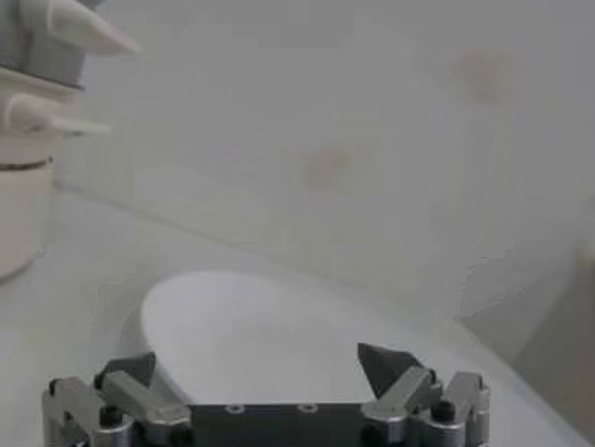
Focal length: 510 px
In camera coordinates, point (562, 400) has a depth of 0.785 meters.
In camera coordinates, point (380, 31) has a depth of 0.679 meters.
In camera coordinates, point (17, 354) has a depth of 0.270 meters.
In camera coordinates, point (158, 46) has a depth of 0.653 meters.
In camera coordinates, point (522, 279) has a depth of 0.753 meters.
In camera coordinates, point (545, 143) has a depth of 0.726 meters.
